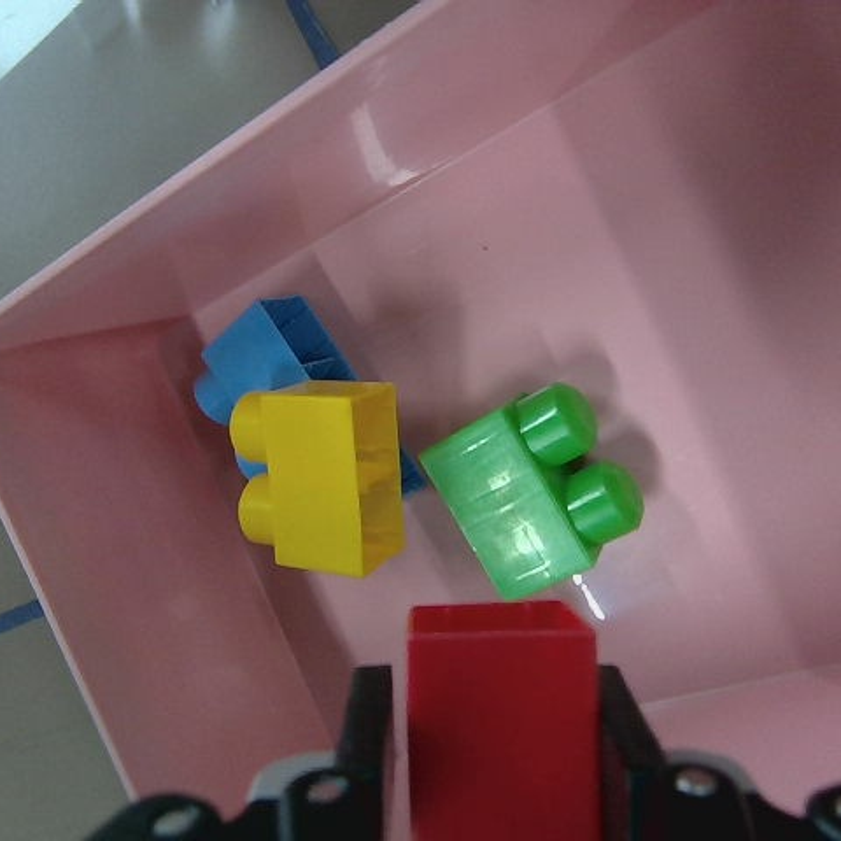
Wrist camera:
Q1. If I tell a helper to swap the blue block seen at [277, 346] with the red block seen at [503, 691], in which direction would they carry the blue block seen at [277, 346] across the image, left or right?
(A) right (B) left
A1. A

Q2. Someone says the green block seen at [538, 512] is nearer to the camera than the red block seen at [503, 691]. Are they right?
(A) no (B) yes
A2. A

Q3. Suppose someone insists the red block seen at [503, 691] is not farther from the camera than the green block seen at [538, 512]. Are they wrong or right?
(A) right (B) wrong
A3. A

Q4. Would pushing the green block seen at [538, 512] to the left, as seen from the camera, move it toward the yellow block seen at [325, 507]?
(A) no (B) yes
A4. B

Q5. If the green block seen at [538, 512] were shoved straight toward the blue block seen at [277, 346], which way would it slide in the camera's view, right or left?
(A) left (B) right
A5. A

